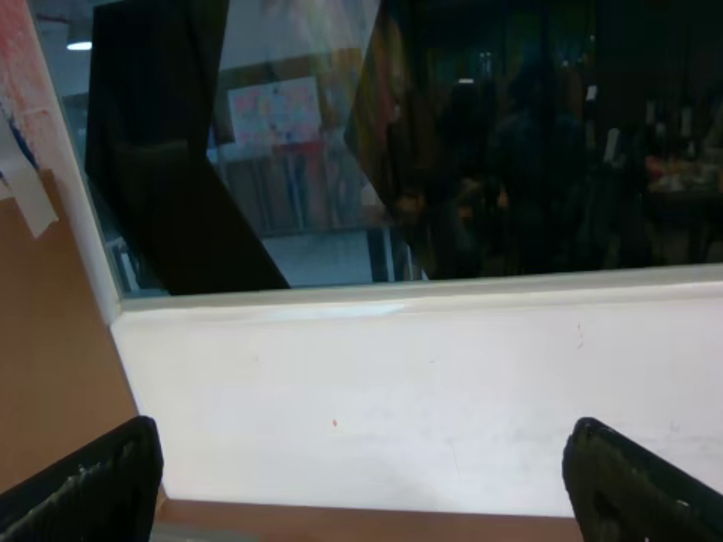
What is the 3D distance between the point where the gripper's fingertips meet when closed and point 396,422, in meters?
0.673

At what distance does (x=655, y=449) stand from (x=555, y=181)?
1.301ft

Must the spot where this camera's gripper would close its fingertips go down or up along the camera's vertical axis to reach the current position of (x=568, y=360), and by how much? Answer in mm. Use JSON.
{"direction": "down", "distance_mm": 85}

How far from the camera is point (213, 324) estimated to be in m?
0.746

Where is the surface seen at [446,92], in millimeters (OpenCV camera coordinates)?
(106, -222, 608)

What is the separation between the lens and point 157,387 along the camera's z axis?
0.809 meters

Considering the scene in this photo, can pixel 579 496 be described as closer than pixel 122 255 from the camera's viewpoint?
Yes

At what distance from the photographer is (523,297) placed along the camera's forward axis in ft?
2.076

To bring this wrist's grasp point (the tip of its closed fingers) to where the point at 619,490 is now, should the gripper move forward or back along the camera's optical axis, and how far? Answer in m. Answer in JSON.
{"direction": "back", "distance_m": 0.018}

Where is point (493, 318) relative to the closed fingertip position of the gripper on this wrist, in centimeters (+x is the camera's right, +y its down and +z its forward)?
(17.6, 2.9, 55.5)

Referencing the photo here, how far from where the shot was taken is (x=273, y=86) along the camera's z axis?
65.1 centimetres

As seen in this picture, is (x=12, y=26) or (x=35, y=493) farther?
(x=12, y=26)

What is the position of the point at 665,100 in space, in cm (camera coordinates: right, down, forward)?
(35.0, -19.7, 56.1)

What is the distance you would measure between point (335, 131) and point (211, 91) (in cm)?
18.3

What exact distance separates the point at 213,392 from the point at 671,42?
77.9 cm

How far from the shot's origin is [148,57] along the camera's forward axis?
0.674m

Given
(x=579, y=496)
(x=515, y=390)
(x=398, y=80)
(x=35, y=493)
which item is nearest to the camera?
(x=35, y=493)

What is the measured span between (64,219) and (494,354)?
0.647 metres

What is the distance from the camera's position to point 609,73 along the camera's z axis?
564 mm

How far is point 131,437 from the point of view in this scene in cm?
8.7

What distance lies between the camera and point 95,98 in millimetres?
711

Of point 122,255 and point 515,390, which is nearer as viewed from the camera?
point 515,390

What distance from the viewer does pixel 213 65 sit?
2.161 feet

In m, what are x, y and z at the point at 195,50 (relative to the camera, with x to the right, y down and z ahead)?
(-0.225, -0.298, 0.657)

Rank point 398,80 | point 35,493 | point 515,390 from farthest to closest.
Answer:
1. point 515,390
2. point 398,80
3. point 35,493

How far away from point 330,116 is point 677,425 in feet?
2.032

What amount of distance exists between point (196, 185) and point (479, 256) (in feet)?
1.387
